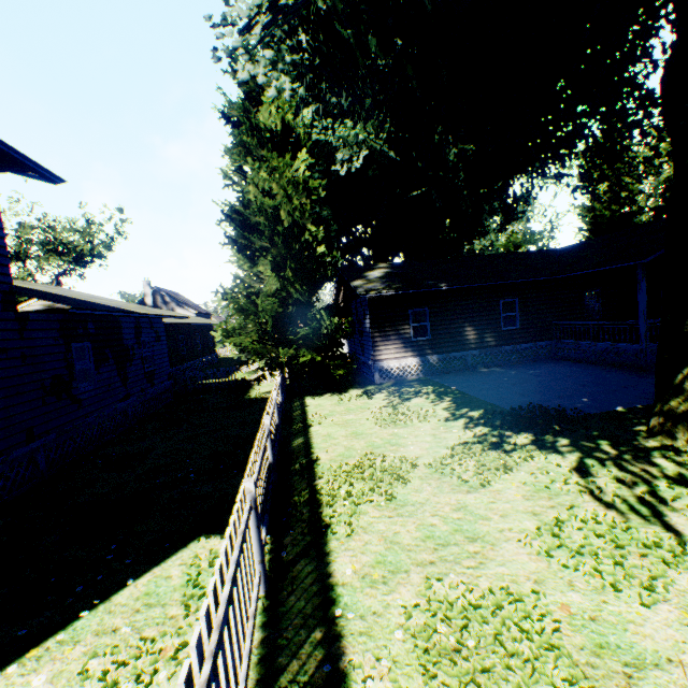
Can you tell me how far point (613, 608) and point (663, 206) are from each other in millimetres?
47364

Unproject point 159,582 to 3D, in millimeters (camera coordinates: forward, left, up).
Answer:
(4863, 2606, -3366)

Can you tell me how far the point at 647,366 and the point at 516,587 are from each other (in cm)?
1427

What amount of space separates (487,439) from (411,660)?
6.17 m

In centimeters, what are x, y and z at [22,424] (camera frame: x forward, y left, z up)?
(866, 810, -202)

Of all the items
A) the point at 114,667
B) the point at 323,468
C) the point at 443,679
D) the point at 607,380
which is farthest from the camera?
the point at 607,380

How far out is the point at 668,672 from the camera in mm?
3045

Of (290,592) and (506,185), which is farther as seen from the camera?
(506,185)

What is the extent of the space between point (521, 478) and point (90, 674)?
6.82m

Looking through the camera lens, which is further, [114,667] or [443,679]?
[114,667]

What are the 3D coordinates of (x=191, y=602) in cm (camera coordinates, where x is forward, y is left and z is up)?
(443, 196, -333)

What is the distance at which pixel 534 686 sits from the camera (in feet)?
10.00

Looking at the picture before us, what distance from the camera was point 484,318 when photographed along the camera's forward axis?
713 inches

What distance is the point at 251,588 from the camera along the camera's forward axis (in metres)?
3.98

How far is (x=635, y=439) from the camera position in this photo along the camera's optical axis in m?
7.82

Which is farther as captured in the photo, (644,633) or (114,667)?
(114,667)

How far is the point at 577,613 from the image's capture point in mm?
3703

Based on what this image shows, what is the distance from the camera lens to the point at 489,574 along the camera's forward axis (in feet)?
14.3

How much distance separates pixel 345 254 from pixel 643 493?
149 ft

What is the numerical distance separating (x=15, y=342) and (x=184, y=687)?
33.8 feet

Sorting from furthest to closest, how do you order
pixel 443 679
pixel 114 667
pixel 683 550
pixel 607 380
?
1. pixel 607 380
2. pixel 683 550
3. pixel 114 667
4. pixel 443 679

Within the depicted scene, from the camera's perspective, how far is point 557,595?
396cm

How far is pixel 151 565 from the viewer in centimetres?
523
